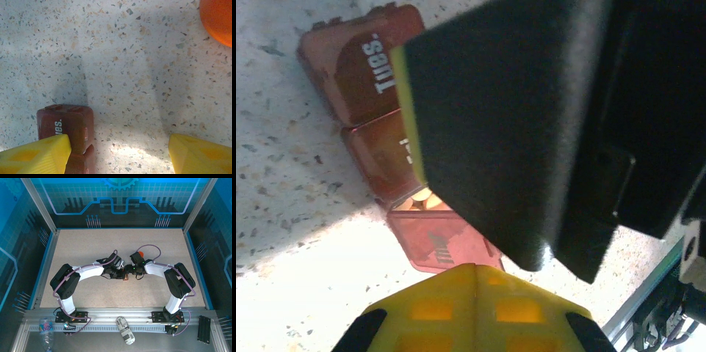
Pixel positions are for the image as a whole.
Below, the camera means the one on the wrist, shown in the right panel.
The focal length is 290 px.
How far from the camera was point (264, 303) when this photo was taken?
4.05 inches

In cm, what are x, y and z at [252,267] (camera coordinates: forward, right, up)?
(9.9, -7.6, -3.2)

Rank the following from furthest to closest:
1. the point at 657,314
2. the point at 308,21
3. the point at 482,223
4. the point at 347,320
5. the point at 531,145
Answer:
the point at 657,314
the point at 347,320
the point at 308,21
the point at 482,223
the point at 531,145

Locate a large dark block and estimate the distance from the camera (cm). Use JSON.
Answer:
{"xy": [530, 132], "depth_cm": 4.6}

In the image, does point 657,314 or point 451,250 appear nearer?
point 451,250

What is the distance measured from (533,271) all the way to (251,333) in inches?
4.20

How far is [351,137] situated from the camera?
9.4 centimetres

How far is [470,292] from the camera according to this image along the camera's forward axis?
71mm

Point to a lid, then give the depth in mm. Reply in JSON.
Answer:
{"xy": [441, 245], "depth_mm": 106}

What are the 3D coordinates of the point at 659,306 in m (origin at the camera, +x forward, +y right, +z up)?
(0.314, 0.210, -0.146)

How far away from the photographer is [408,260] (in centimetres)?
13.2

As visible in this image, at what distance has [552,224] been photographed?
0.187 ft

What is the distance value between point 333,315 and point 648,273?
29.9 cm

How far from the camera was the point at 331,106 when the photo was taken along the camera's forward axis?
9.2cm

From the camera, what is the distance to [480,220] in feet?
0.22

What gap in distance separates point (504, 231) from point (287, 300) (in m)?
0.10

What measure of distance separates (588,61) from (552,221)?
31 millimetres

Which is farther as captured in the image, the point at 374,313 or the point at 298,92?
the point at 298,92

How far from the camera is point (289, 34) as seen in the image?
9.2 centimetres

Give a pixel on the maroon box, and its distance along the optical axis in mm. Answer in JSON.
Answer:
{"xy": [375, 109], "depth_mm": 91}
